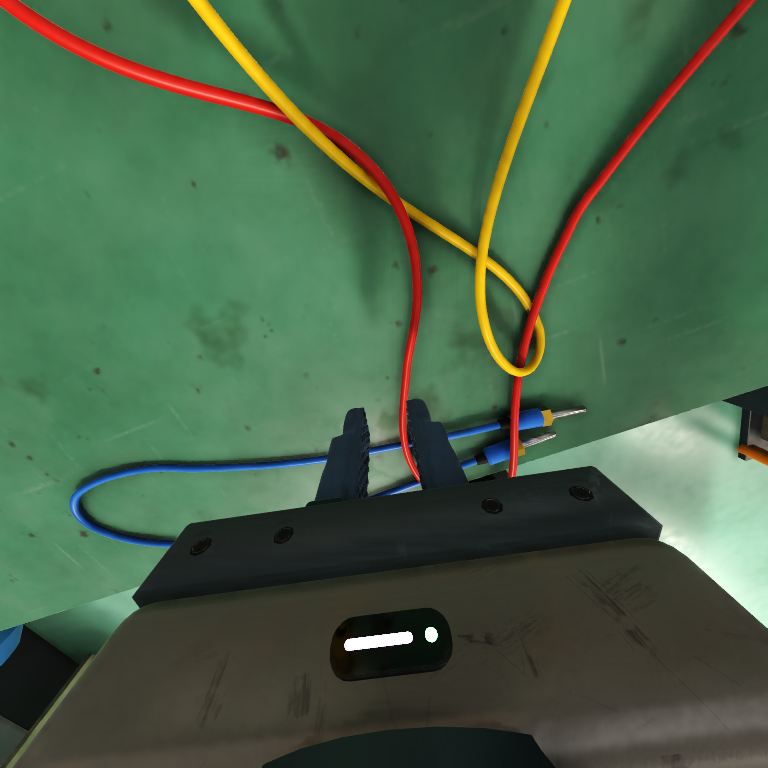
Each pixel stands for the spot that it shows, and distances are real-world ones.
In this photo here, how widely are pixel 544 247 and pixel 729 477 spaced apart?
75.73 inches

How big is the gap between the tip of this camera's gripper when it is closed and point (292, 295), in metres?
0.113

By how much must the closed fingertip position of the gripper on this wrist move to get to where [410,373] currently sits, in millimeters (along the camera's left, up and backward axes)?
(-18, 28, -44)

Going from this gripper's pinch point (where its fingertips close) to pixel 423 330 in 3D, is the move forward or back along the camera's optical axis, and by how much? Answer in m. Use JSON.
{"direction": "forward", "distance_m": 0.046}

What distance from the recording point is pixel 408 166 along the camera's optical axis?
0.565 feet

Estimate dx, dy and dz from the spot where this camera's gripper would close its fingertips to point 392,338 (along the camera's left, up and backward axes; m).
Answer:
(-0.004, 0.055, -0.047)

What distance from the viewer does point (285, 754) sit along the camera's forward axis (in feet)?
0.114

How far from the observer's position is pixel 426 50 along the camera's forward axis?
0.154 meters

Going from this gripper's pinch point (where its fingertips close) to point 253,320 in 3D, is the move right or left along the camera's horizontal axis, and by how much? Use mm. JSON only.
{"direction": "left", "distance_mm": 98}

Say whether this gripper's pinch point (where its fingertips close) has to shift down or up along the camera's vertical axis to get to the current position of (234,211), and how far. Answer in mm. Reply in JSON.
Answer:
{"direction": "up", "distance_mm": 132}

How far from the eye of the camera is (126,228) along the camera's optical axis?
0.592ft

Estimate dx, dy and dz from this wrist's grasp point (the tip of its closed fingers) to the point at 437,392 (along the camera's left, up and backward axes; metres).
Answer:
(-0.042, 0.013, -0.064)

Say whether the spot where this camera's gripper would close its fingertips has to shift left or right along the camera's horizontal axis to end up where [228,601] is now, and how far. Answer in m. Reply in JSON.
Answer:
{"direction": "left", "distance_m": 0.032}

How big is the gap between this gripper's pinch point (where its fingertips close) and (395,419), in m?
0.073

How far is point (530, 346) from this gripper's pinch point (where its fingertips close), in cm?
13.3

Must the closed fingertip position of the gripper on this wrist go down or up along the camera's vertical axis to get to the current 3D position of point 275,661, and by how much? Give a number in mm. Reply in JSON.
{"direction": "down", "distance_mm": 23}

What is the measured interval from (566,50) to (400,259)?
14.1cm

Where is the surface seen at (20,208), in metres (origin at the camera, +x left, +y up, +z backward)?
(0.230, 0.111, -0.175)

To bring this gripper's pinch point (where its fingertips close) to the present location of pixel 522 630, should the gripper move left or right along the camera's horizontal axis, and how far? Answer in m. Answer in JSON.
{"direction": "right", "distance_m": 0.019}

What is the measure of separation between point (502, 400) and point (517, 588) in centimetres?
19.9
